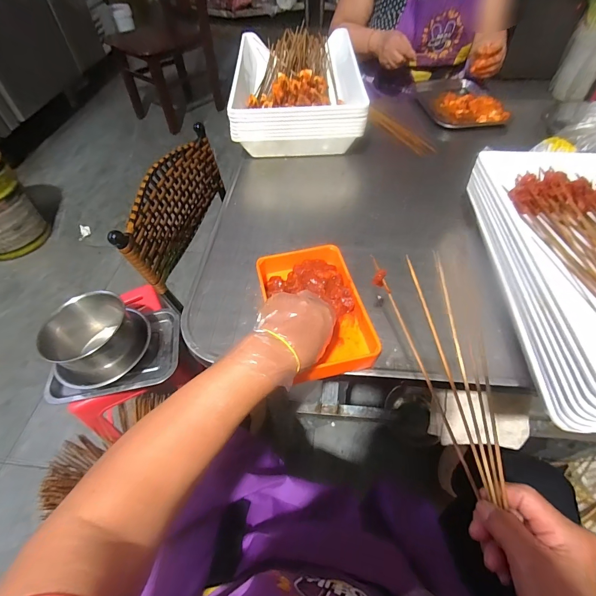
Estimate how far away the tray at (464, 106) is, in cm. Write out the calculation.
Endpoints: (415, 87), (510, 117)
Actual size: about 24.7 cm
Apparent size = sqrt((510 - 415)^2 + (117 - 87)^2) = 100 px
Focal length: about 330 px
Depth = focal length * actual size / apparent size = 330 * 24.7 / 100 = 81.5 cm
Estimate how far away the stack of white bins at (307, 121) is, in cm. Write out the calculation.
Endpoints: (228, 101), (369, 101)
Actual size: about 31.9 cm
Apparent size = 369 - 228 = 141 px
Depth = focal length * actual size / apparent size = 330 * 31.9 / 141 = 74.7 cm
